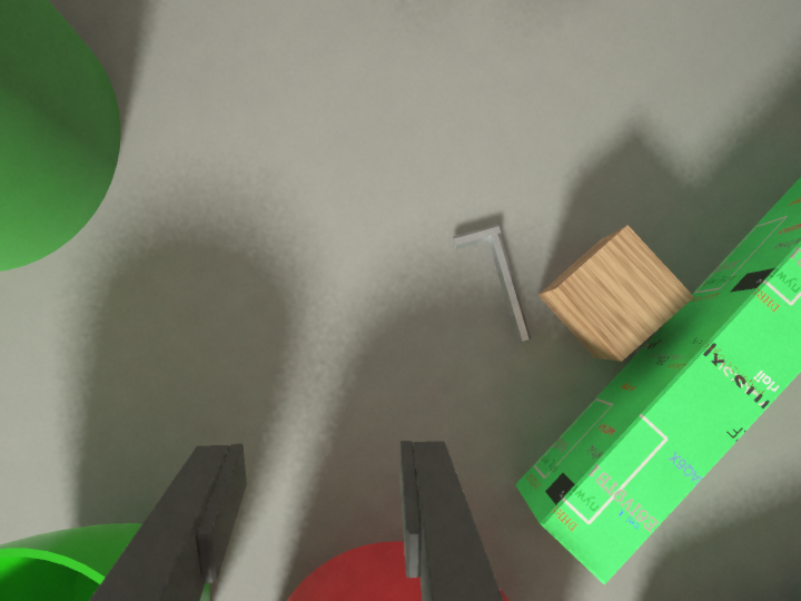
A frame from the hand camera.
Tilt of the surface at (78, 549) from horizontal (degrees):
85
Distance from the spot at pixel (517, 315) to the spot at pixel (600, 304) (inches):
1.3
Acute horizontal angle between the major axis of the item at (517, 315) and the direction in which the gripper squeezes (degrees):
75
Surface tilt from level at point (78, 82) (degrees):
85
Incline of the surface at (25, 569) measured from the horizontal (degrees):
77
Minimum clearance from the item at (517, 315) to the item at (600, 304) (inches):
0.3
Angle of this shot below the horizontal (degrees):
86
